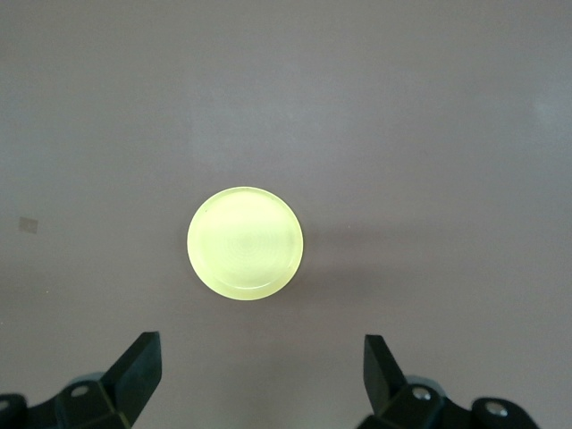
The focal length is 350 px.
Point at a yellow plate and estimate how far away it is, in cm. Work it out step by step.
Position in the image: (245, 240)
Opposite edges: (188, 243), (302, 243)
Apparent size = 302 - 188 = 114 px
Physical size ~ 18.5 cm
Depth = focal length * physical size / apparent size = 350 * 18.5 / 114 = 56.8 cm
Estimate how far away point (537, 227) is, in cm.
56.6
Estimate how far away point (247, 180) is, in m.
0.56
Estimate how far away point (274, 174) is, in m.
0.56
